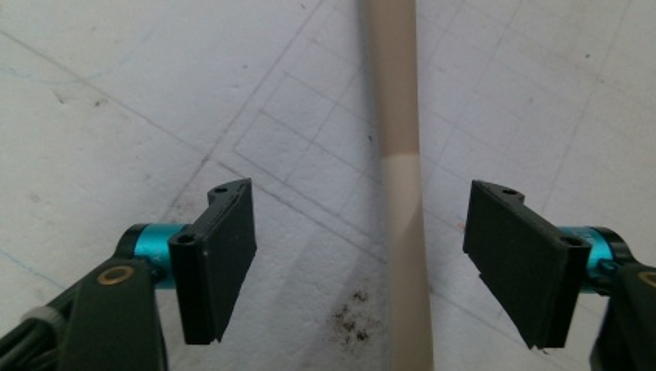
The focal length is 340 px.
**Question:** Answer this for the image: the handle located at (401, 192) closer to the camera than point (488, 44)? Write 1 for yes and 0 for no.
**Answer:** 1

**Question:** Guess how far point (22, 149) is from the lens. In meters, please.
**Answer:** Its depth is about 0.125 meters.

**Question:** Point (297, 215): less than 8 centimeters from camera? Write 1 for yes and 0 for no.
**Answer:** 0

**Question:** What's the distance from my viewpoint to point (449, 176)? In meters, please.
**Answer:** The depth is 0.138 meters.

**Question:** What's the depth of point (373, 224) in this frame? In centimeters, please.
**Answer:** About 13.1 centimeters from the camera.

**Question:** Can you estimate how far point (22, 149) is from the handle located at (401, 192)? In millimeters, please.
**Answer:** Close to 143 millimeters.

